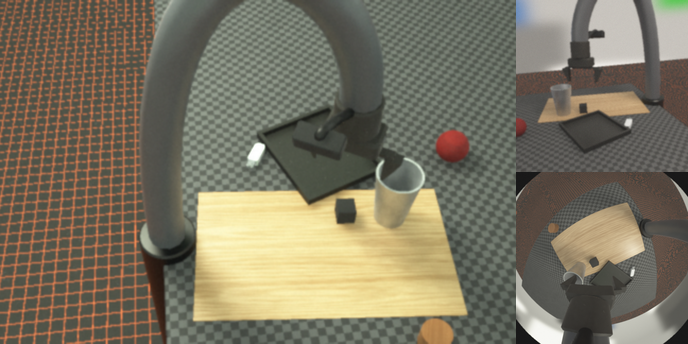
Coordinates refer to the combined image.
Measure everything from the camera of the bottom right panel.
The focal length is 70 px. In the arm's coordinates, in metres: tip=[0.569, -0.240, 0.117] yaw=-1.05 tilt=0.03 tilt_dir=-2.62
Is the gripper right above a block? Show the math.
Block: at (594, 262)
Where the gripper would land: (596, 264)
Gap right in the image ≈ -0.006 m
Gap up in the image ≈ 0.009 m
Image right, in the arm's axes = (cos(yaw), sin(yaw)) = (cos(-1.05), sin(-1.05)) = (0.498, -0.867)
Image up, in the arm's axes = (-sin(yaw), cos(yaw)) = (0.867, 0.498)
Move = gap right * image right + gap up * image up = -0.006 * (0.498, -0.867) + 0.009 * (0.867, 0.498) = (0.005, 0.010) m
Goal = tip + move = (0.569, -0.240) + (0.005, 0.010) = (0.574, -0.230) m
Distance to move = sqrt(0.005^2 + 0.010^2) = 0.011 m
Lined up (within 0.02 m)? 0.011 < 0.02, so yes
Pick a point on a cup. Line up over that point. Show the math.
Cup: at (577, 270)
Where the gripper would land: (596, 264)
Gap right in the image ≈ -0.057 m
Gap up in the image ≈ 0.001 m
Image right, in the arm's axes = (cos(yaw), sin(yaw)) = (cos(-1.05), sin(-1.05)) = (0.498, -0.867)
Image up, in the arm's axes = (-sin(yaw), cos(yaw)) = (0.867, 0.498)
Move = gap right * image right + gap up * image up = -0.057 * (0.498, -0.867) + 0.001 * (0.867, 0.498) = (-0.028, 0.050) m
Goal = tip + move = (0.569, -0.240) + (-0.028, 0.050) = (0.541, -0.190) m
Distance to move = sqrt((-0.028)^2 + 0.050^2) = 0.057 m
Already lined up (within 0.02 m)? 0.057 >= 0.02, so no
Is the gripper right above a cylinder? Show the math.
Cylinder: at (553, 228)
Where the gripper would land: (596, 264)
Gap right in the image ≈ -0.184 m
Gap up in the image ≈ 0.159 m
Image right, in the arm's axes = (cos(yaw), sin(yaw)) = (cos(-1.05), sin(-1.05)) = (0.498, -0.867)
Image up, in the arm's axes = (-sin(yaw), cos(yaw)) = (0.867, 0.498)
Move = gap right * image right + gap up * image up = -0.184 * (0.498, -0.867) + 0.159 * (0.867, 0.498) = (0.046, 0.239) m
Goal = tip + move = (0.569, -0.240) + (0.046, 0.239) = (0.615, -0.001) m
Distance to move = sqrt(0.046^2 + 0.239^2) = 0.243 m
Lined up (within 0.02 m)? 0.243 >= 0.02, so no
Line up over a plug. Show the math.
Plug: at (632, 271)
Where the gripper would land: (596, 264)
Gap right in the image ≈ 0.175 m
Gap up in the image ≈ -0.046 m
Image right, in the arm's axes = (cos(yaw), sin(yaw)) = (cos(-1.05), sin(-1.05)) = (0.498, -0.867)
Image up, in the arm's axes = (-sin(yaw), cos(yaw)) = (0.867, 0.498)
Move = gap right * image right + gap up * image up = 0.175 * (0.498, -0.867) + (-0.046) * (0.867, 0.498) = (0.047, -0.175) m
Goal = tip + move = (0.569, -0.240) + (0.047, -0.175) = (0.616, -0.415) m
Distance to move = sqrt(0.047^2 + (-0.175)^2) = 0.181 m
Already lined up (within 0.02 m)? 0.181 >= 0.02, so no
